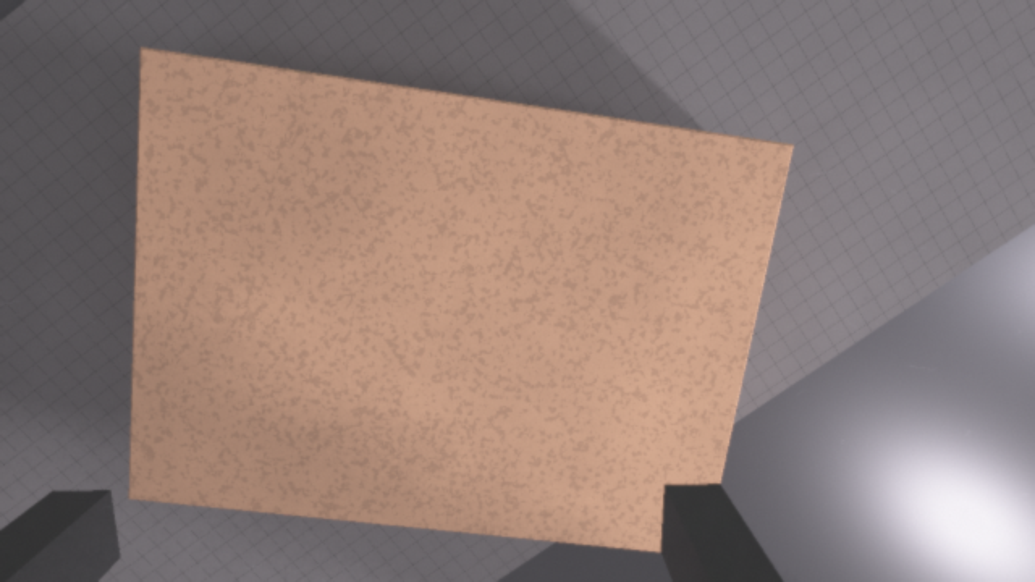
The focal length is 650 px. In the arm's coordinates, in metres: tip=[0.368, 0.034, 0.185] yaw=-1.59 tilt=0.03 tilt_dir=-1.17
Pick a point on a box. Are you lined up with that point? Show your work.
Box: at (435, 303)
Going straight down, the gripper lands at: (439, 335)
Error right in the image: about -0.001 m
Error up in the image: about 0.011 m
Image right, in the arm's axes = (cos(yaw), sin(yaw)) = (cos(-1.59), sin(-1.59)) = (-0.019, -1.000)
Image up, in the arm's axes = (-sin(yaw), cos(yaw)) = (1.000, -0.019)
Move = error right * image right + error up * image up = -0.001 * (-0.019, -1.000) + 0.011 * (1.000, -0.019) = (0.011, 0.001) m
New position = tip + move = (0.368, 0.034) + (0.011, 0.001) = (0.379, 0.035) m
Distance to move = sqrt(0.011^2 + 0.001^2) = 0.011 m
Lined up (within 0.02 m)? 0.011 < 0.02, so yes
